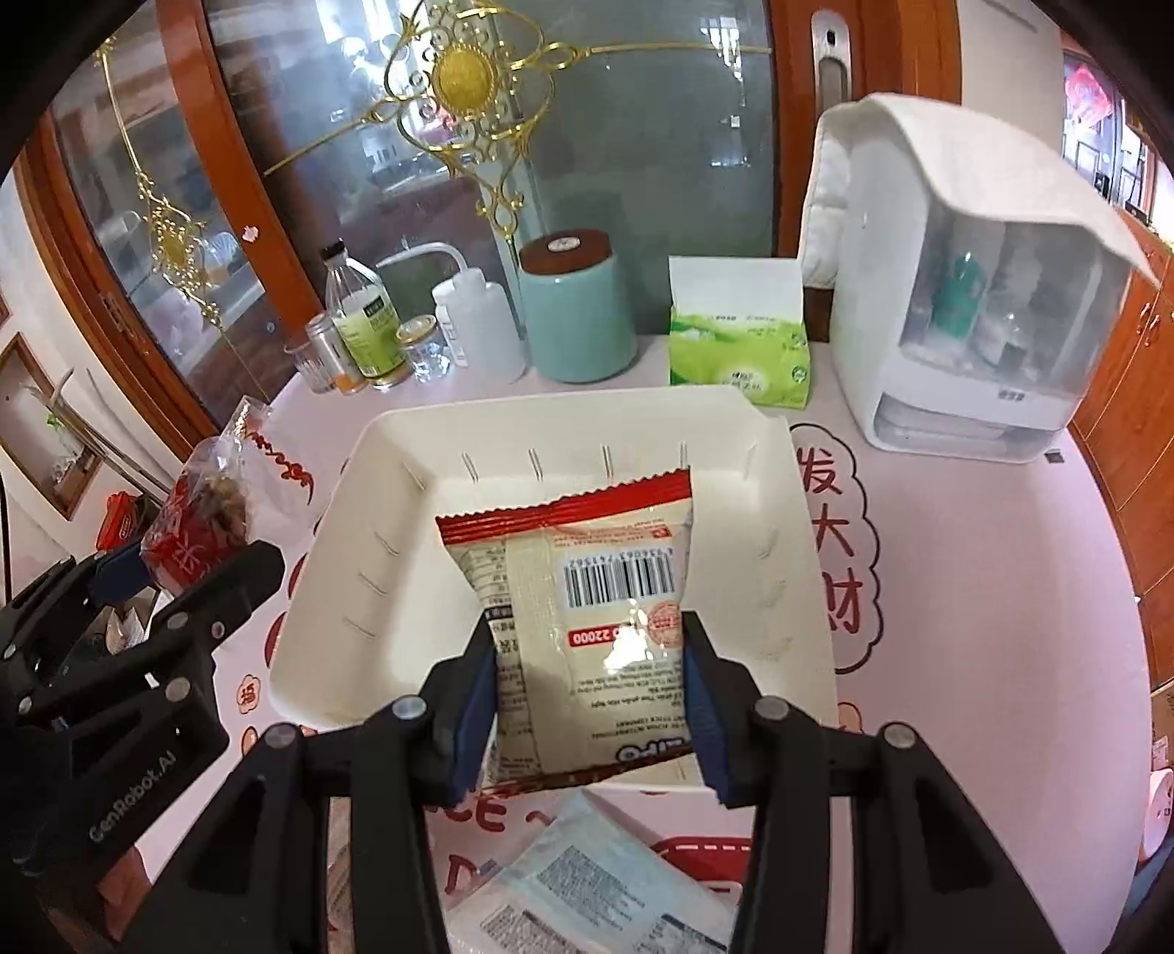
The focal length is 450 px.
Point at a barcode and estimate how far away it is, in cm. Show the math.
Pixel: (605, 577)
Edge pixels: (565, 584), (672, 570)
Apparent size = sqrt((672 - 565)**2 + (584 - 570)**2) = 108 px
Real size ~ 2.6 cm
Depth = focal length * real size / apparent size = 450 * 2.6 / 108 = 10.8 cm
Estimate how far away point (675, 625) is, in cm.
10.2
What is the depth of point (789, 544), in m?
0.232
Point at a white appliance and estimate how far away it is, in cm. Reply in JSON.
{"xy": [952, 323], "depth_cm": 23.4}
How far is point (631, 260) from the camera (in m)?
0.438
